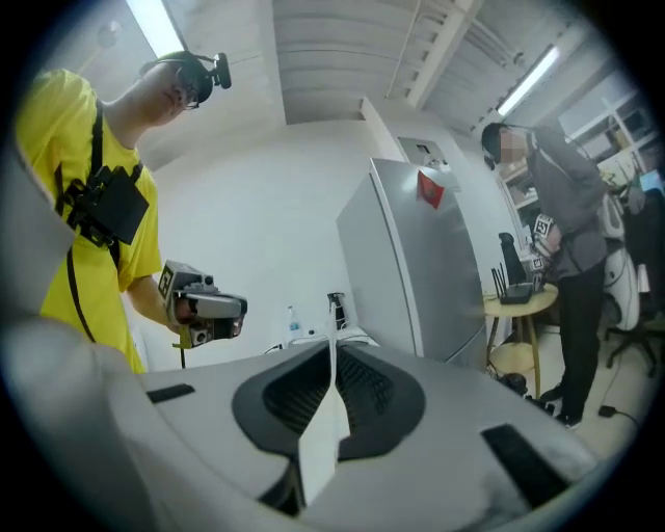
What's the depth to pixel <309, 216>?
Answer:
Looks like 1.162m.
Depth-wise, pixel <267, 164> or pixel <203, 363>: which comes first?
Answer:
Pixel <203, 363> is the nearer one.
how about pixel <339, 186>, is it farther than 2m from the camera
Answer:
No
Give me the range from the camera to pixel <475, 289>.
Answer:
It's 0.616m away.
